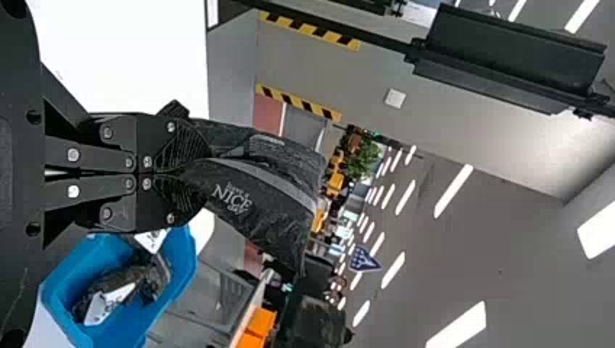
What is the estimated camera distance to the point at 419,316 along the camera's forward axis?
3.923 m

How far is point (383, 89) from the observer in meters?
2.342

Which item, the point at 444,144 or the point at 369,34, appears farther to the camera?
the point at 444,144

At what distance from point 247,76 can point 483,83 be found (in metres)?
1.710

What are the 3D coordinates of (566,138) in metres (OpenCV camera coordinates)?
(1.754, -0.234, 2.109)

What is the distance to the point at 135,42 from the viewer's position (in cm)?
39.6

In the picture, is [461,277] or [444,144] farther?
[461,277]

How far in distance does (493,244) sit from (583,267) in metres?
1.053

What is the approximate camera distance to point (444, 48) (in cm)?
141.0

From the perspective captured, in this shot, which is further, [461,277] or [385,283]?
[385,283]

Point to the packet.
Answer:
(250,189)

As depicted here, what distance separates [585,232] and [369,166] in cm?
786.9

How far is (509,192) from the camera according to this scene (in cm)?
317.8

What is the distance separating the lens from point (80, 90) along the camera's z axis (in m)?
0.349

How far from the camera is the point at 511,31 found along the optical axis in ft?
4.418

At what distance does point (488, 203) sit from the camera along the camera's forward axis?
3.486m

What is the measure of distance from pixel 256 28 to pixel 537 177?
2381 millimetres

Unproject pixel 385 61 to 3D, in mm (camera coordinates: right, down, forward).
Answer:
(548, -792, 2224)
